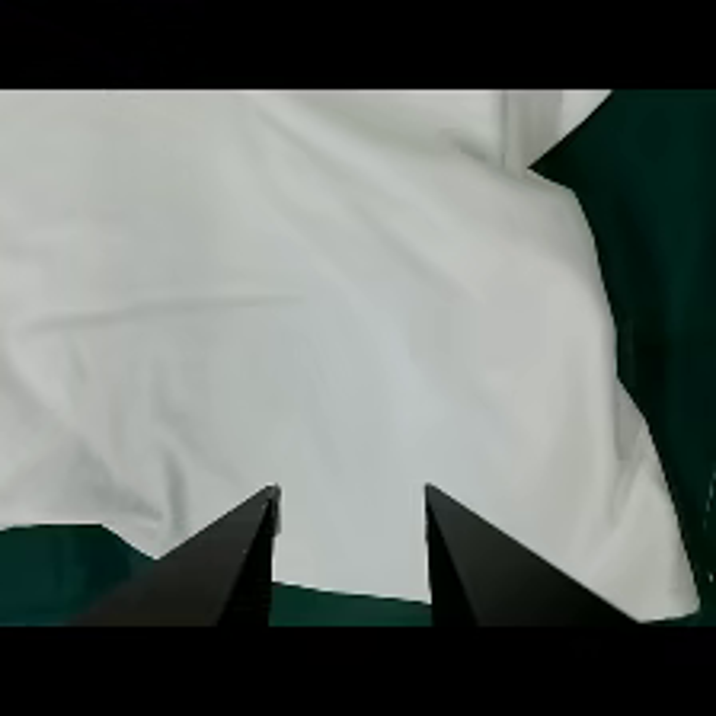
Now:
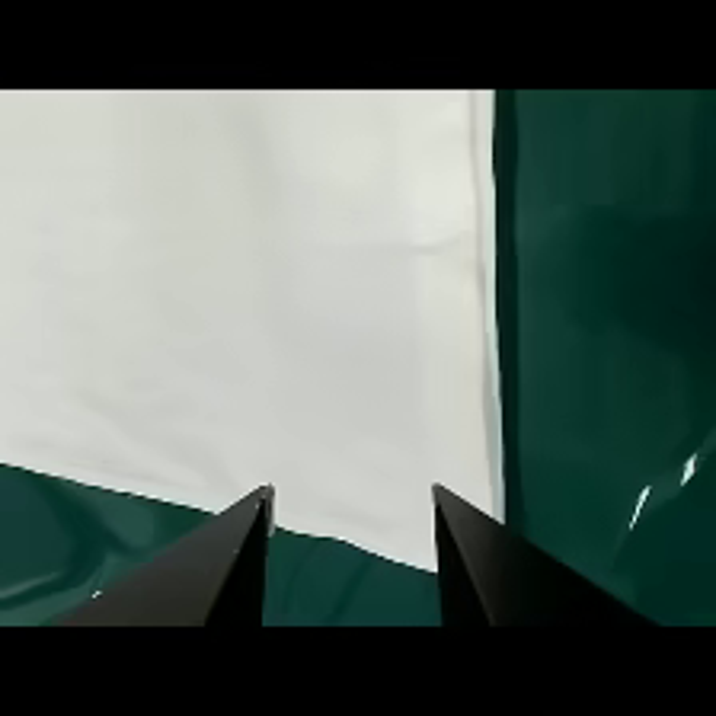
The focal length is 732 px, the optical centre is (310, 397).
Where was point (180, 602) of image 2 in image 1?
on the gripper
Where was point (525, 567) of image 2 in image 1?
on the gripper
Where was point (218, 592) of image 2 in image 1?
on the gripper
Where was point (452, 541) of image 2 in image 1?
on the gripper
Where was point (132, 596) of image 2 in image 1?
on the gripper
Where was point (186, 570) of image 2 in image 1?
on the gripper
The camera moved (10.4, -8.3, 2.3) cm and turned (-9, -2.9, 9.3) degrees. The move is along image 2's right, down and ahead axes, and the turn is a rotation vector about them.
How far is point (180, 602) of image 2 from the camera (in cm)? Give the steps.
Match in image 1: it moves with the camera, so can't triangulate
Depth: about 11.1 cm
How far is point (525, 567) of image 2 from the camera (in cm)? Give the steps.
Match in image 1: it moves with the camera, so can't triangulate
Depth: about 12.0 cm
